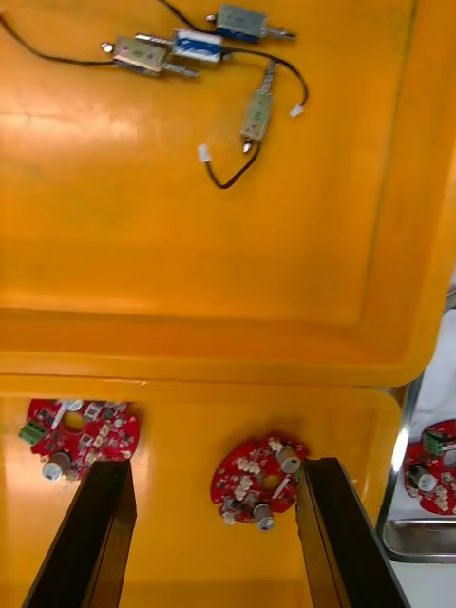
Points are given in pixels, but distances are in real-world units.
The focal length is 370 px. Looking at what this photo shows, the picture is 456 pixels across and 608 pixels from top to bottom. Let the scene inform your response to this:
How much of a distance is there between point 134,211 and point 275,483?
0.259 metres

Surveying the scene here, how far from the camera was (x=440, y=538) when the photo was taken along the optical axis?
1.128 ft

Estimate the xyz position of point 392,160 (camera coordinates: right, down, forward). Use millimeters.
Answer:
(126, -97, 268)

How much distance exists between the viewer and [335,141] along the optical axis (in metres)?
0.265

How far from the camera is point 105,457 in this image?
0.298 metres

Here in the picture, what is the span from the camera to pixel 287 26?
24.4 cm

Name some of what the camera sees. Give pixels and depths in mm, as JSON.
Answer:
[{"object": "circuit board", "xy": [257, 475], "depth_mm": 316}]

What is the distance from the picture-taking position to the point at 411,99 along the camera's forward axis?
0.248 m

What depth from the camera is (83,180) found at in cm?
25.9

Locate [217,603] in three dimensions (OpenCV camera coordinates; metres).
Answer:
(-0.002, 0.306, 0.365)

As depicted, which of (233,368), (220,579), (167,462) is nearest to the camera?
(233,368)

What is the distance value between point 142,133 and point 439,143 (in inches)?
7.40

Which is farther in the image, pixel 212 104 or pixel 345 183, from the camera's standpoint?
pixel 345 183

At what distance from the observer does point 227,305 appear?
0.950 ft

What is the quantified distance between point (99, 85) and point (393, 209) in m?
0.218

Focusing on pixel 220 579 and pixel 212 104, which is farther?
pixel 220 579

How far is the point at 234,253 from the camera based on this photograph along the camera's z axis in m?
0.280

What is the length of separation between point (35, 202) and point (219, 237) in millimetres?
132
